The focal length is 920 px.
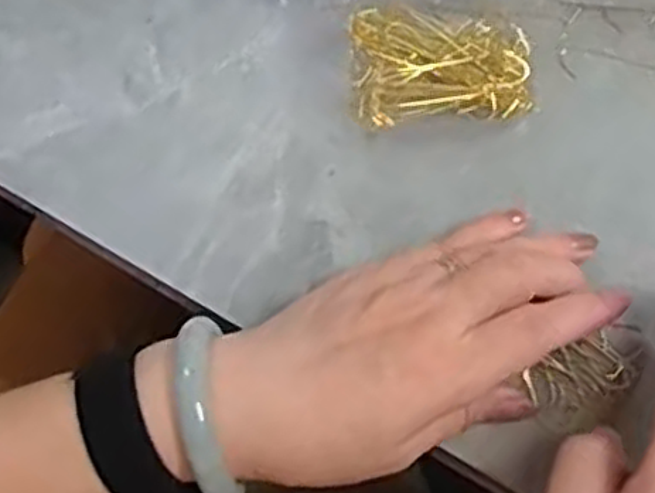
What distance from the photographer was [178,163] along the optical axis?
1.285 feet

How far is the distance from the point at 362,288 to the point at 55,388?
0.378 ft

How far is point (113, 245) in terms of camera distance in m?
0.39

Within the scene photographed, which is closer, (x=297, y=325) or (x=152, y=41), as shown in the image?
(x=297, y=325)

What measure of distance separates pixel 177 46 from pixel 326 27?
2.56 inches

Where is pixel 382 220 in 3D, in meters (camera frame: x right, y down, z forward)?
(0.023, -0.011, 0.377)

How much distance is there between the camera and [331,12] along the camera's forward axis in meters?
0.40

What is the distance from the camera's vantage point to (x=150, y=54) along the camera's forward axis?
0.40m

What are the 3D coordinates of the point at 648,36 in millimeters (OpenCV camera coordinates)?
(137, -90, 388)

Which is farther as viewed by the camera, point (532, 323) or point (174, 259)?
point (174, 259)

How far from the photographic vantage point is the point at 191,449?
1.029ft

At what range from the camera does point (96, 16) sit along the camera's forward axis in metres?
0.41

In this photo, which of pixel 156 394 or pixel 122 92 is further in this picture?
pixel 122 92

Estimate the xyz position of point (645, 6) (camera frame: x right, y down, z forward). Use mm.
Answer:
(137, -104, 391)

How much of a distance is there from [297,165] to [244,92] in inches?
1.58

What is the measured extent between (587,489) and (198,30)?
248mm

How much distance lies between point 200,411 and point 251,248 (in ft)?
0.27

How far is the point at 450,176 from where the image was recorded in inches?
14.97

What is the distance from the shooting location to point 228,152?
39.0cm

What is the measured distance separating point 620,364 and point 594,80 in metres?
0.12

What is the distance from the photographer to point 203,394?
318mm
